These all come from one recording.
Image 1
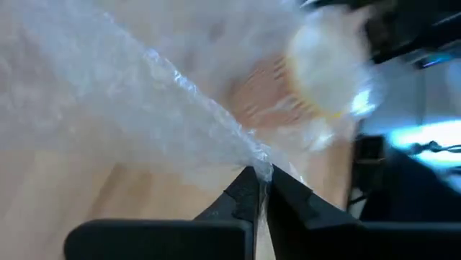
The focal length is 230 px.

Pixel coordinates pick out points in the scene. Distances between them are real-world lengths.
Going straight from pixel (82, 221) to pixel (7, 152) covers 7.4 centimeters.
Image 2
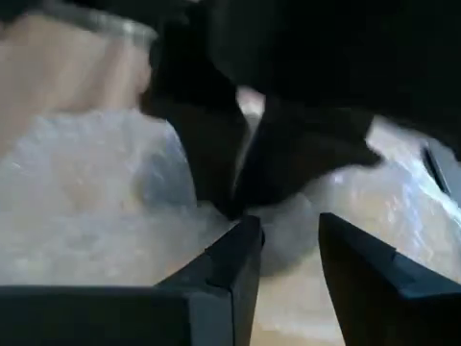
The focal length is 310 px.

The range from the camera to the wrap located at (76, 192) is 24.1 centimeters.
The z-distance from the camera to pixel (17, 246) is 21.4 centimeters.
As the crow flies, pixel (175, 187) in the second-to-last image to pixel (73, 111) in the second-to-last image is 11.1 centimeters.
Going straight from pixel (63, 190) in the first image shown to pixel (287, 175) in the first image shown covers 18.4 centimeters.
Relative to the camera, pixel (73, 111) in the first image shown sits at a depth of 19.2 centimeters.
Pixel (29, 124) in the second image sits 28.6 centimeters from the camera.
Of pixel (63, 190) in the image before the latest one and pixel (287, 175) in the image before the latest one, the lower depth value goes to pixel (287, 175) in the image before the latest one.
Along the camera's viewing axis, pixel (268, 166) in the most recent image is 11.8 centimeters out.
